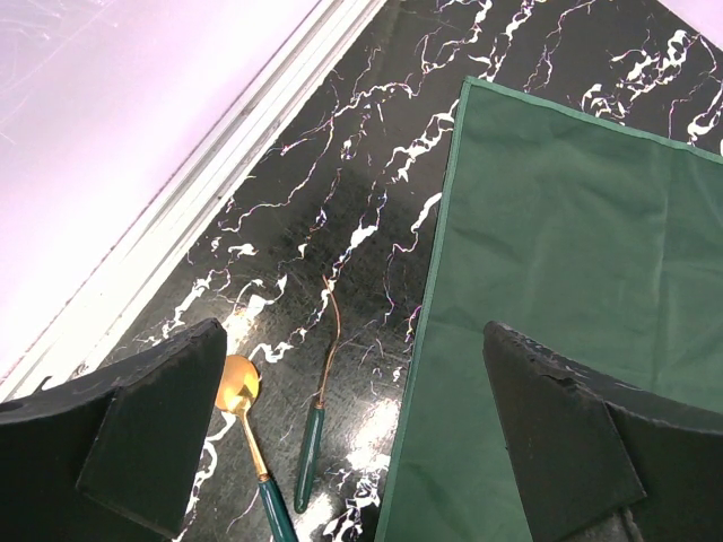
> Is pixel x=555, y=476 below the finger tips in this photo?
Yes.
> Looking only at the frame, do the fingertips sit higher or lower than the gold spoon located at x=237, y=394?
In the frame, the fingertips appear higher than the gold spoon located at x=237, y=394.
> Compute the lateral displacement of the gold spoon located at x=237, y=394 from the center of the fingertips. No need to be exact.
Looks like 10 cm to the left.
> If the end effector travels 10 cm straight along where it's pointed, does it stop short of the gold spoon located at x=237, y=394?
no
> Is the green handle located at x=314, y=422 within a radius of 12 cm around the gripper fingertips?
no
